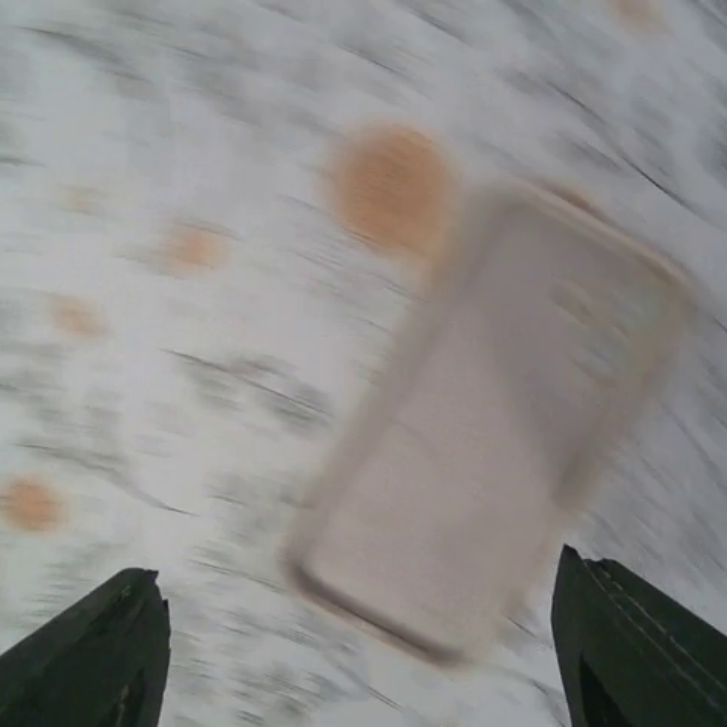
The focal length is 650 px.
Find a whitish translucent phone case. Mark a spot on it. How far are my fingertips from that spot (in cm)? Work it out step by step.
Where the fingertips would meet: at (371, 600), depth ≈ 9.5 cm
Whitish translucent phone case: at (541, 333), depth ≈ 21.2 cm
Forward = object depth - fingertip depth = 21.2 - 9.5 = 11.7 cm
Right of the fingertips ≈ 5.8 cm
Down from the fingertips ≈ -4.5 cm
Total distance = √(forward² + right² + down²) = √(11.7² + 5.8² + (-4.5)²) = 13.8 cm
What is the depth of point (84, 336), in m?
0.218
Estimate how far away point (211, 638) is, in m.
0.228
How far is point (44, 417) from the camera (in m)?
0.221
